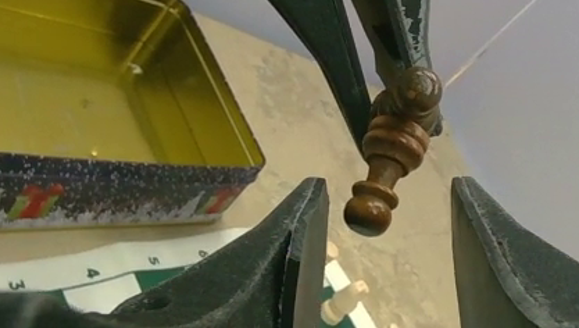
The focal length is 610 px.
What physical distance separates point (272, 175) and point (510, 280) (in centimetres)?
41.3

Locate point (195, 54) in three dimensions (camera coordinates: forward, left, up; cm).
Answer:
(44.9, 6.6, 7.9)

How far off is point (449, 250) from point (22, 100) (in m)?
0.395

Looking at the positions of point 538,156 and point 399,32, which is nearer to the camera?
point 399,32

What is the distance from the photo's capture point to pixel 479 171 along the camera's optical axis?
779 mm

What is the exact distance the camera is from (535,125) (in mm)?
730

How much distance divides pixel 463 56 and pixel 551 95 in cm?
14.2

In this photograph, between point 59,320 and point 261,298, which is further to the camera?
point 261,298

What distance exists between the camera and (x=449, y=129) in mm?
823

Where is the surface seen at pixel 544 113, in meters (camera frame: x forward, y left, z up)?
(0.721, -0.323, 0.063)

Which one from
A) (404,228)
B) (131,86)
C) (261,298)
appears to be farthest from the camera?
(404,228)

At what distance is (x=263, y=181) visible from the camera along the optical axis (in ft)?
1.570

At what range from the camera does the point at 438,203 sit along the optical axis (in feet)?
2.113

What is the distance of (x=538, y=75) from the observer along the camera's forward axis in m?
0.738

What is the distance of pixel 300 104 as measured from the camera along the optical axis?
598 millimetres

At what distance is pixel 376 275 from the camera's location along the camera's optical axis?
0.488 m

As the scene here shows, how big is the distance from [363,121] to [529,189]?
617 mm

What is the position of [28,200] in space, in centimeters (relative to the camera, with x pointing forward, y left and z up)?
(31.3, 12.2, -1.7)

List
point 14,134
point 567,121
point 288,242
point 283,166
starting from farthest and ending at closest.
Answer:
point 567,121
point 283,166
point 14,134
point 288,242

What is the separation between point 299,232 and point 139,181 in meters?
0.244

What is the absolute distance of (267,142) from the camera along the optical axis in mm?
518

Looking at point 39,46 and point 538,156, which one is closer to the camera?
point 39,46

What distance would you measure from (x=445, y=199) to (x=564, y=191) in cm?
15.6
